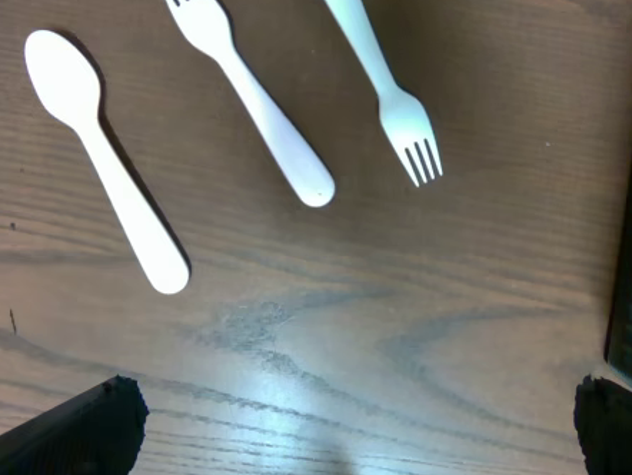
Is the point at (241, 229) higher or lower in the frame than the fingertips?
In the frame, the point at (241, 229) appears higher than the fingertips.

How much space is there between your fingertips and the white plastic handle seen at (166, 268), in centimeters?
20.2 cm, roughly.

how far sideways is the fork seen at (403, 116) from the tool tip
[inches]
Roughly 1.1 in right for the fork seen at (403, 116).

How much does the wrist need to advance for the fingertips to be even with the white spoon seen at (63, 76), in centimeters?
About 20.4 cm, forward only.

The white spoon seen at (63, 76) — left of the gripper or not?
yes

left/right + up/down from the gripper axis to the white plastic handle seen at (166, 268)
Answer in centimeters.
The in-plane displacement from the gripper axis to the white plastic handle seen at (166, 268) amounts to 10.8 cm left and 5.9 cm down.

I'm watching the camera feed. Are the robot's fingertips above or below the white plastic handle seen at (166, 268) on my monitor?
In the shot, the robot's fingertips are below the white plastic handle seen at (166, 268).

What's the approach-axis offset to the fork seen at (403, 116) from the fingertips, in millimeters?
Looks like 200 mm.

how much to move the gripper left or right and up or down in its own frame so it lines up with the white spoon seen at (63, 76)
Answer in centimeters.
The sideways and vertical offset from the gripper's axis to the white spoon seen at (63, 76) is 16.6 cm left and 4.1 cm up.

